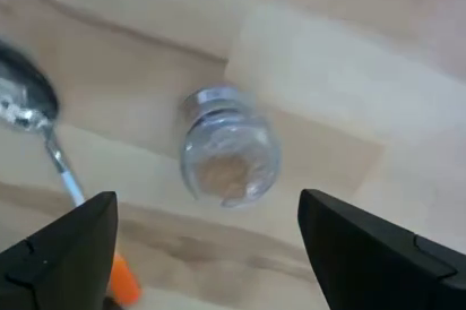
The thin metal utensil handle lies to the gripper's left.
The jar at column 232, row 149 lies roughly 49 mm from the fingertips.
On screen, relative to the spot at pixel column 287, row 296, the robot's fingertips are higher.
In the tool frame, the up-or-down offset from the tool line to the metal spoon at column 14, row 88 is 23 mm up.
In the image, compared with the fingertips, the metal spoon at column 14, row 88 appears higher.
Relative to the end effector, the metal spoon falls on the left.
